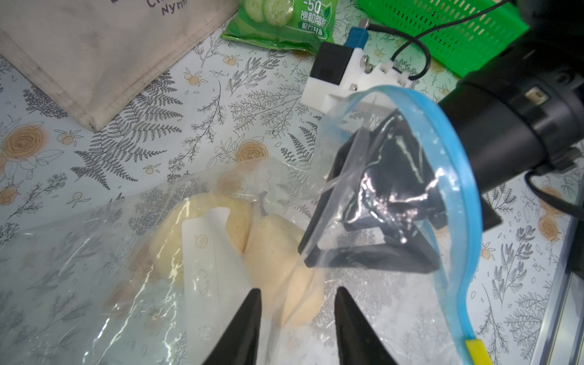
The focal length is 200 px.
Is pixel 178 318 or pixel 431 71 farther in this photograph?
pixel 431 71

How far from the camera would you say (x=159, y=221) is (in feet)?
0.723

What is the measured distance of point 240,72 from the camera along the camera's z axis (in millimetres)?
286

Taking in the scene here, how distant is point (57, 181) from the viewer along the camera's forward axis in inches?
8.71

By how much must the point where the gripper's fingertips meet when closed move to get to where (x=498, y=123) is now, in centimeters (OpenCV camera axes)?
(9.8, -7.6, 0.4)

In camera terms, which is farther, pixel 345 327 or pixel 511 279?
pixel 511 279

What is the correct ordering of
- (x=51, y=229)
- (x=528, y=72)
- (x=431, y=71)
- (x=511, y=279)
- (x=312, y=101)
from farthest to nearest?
1. (x=431, y=71)
2. (x=511, y=279)
3. (x=51, y=229)
4. (x=312, y=101)
5. (x=528, y=72)

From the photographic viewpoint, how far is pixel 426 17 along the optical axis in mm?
290

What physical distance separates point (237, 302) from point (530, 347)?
319mm

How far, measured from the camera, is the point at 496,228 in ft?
0.849

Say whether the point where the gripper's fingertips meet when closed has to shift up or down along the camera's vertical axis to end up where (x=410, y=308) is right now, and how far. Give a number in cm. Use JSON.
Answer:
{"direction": "down", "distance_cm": 7.8}

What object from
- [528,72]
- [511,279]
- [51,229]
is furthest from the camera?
[511,279]

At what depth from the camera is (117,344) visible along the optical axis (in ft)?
0.614

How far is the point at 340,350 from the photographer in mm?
86

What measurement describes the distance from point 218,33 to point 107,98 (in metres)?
0.168

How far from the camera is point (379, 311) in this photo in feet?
0.715

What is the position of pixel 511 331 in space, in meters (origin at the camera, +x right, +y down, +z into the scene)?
(0.239, 0.155, 0.226)

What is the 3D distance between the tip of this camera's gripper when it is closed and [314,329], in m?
0.144

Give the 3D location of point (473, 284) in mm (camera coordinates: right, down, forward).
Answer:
(206, 112, 237)

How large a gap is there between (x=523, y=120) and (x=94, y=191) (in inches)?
13.76

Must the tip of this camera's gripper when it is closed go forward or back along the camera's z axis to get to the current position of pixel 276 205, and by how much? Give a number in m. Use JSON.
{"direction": "forward", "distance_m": 0.144}

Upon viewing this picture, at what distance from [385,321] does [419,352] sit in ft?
0.142

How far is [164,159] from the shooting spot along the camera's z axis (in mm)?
240

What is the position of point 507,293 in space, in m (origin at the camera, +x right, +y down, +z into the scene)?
(0.246, 0.122, 0.237)

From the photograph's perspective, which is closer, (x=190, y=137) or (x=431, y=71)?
(x=190, y=137)

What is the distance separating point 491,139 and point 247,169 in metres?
0.213

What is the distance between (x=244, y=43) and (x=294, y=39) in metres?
0.079
